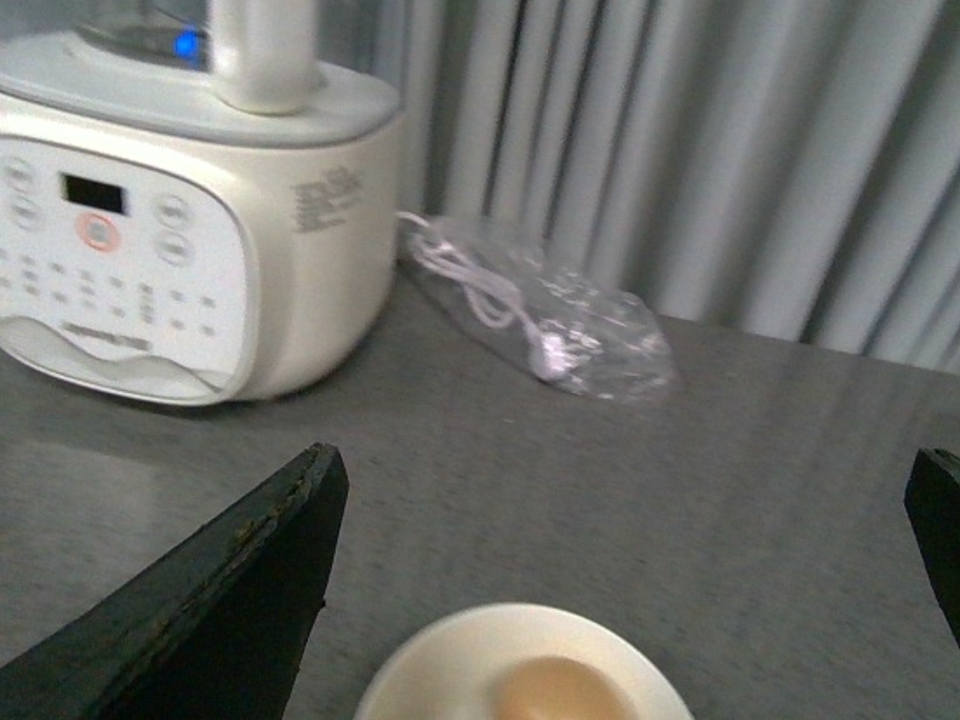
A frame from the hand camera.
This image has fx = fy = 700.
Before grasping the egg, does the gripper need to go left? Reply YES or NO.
YES
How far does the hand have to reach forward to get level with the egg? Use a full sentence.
The fingertips would draw even with the egg after a forward move of 0.072 m.
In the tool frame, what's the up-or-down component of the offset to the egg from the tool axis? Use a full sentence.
For the arm to point straight at the egg, its up/down shift in the gripper's own frame is 0.172 m down.
